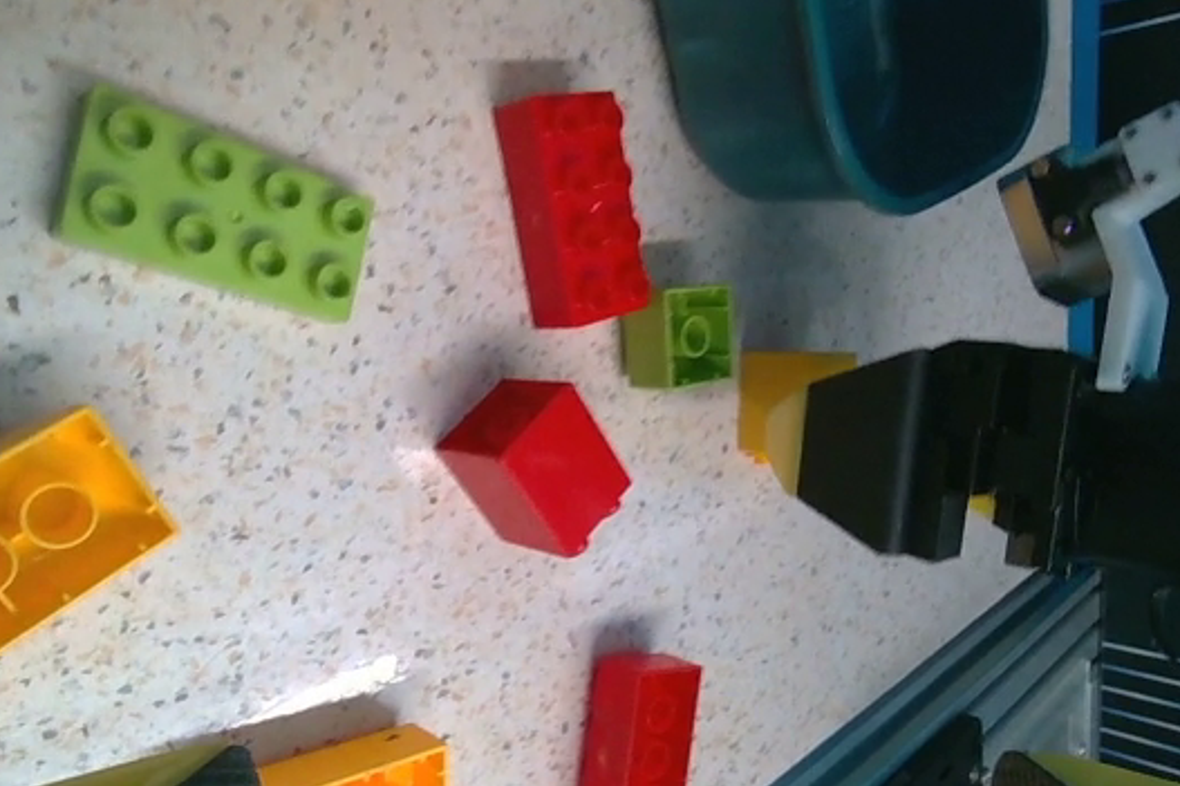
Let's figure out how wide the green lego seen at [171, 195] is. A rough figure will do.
around 32 millimetres
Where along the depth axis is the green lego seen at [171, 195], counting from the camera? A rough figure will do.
around 183 millimetres
